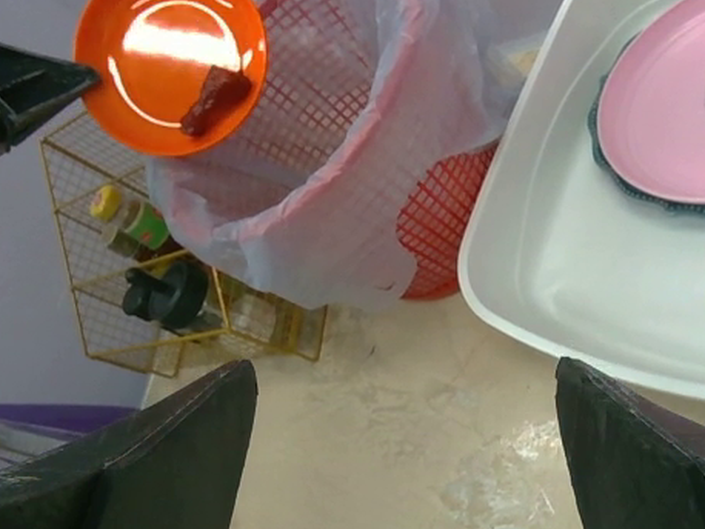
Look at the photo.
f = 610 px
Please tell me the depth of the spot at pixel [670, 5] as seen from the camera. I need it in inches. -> 19.6 in
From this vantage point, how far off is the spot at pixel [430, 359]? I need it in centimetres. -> 53.6 cm
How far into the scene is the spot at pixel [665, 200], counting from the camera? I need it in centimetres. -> 41.5 cm
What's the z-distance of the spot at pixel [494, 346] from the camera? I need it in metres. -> 0.497 m
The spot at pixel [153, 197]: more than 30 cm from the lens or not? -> Yes
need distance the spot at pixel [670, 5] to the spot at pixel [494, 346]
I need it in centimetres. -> 32.4 cm
